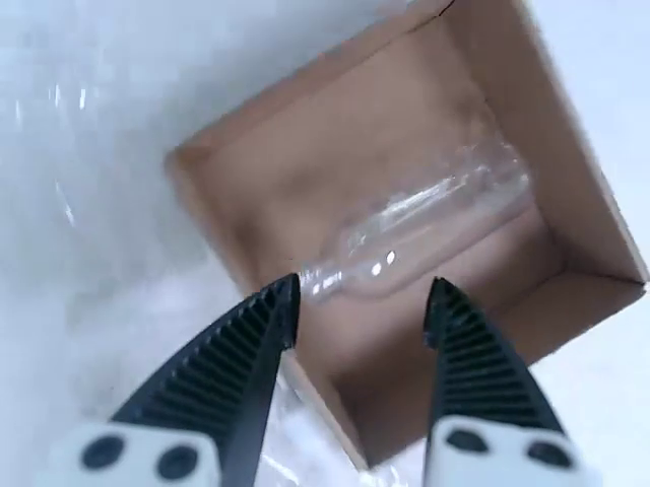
Question: Figure out whether the cardboard box at (569, 202) or the surface at (625, 469) is nearer the camera.
Answer: The cardboard box at (569, 202)

Question: Please report the distance between the lens and the surface at (148, 91). Use cm.
Answer: 23 centimetres

Question: Less than 40 centimetres from the camera: is that where the surface at (9, 112) is?
Answer: Yes

Question: Does the gap between the lens and the surface at (529, 391) exceed 4 centimetres?
Answer: Yes

Question: Roughly how far is the surface at (9, 112) from the cardboard box at (569, 202) in the actual scene? Use cm.
Answer: 28 centimetres

Question: How far is the surface at (625, 469) away from the surface at (534, 272)? Use cm.
Answer: 13 centimetres

Question: How far does the camera sit from the surface at (534, 272)? Use cm.
Answer: 26 centimetres

Question: Let me know the depth of the surface at (164, 226). Use cm.
Answer: 23 centimetres

